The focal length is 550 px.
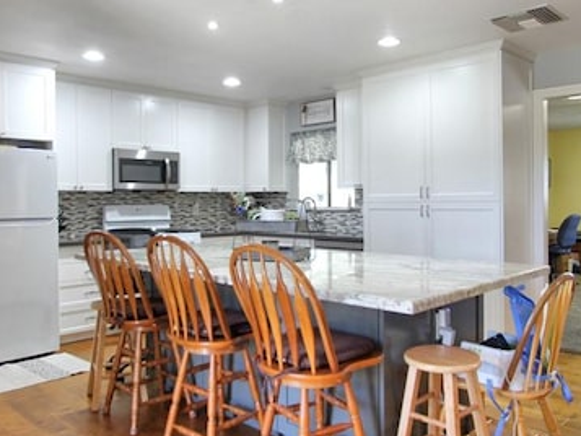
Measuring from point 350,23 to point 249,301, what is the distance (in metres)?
2.16

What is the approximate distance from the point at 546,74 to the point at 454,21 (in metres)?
1.27

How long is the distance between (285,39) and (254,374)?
91.5 inches

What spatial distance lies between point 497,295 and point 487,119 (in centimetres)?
137

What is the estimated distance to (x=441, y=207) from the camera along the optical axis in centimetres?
433

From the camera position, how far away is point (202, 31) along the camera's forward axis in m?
3.60

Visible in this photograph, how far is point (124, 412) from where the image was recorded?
308 centimetres

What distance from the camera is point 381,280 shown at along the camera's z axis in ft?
7.25

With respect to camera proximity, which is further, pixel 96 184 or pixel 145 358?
pixel 96 184

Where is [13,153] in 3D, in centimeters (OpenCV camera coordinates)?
(-206, -48, 402)

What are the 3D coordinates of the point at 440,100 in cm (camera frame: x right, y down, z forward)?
(118, -93, 430)

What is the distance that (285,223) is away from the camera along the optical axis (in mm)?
5936

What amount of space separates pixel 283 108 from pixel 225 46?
7.38 ft

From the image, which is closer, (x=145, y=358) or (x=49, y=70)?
(x=145, y=358)

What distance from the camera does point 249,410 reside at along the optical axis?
2821 millimetres

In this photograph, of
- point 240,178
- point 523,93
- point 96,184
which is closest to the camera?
point 523,93

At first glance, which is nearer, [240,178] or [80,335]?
[80,335]

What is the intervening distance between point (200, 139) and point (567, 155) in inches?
262

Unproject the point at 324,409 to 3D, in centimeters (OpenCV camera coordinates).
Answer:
(15, 85, 245)

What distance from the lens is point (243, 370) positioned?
2.91 meters

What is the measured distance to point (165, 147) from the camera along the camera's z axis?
18.2 ft

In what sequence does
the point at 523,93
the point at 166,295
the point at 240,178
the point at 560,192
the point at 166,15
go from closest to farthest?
1. the point at 166,295
2. the point at 166,15
3. the point at 523,93
4. the point at 240,178
5. the point at 560,192

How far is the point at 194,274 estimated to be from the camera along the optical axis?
2290mm
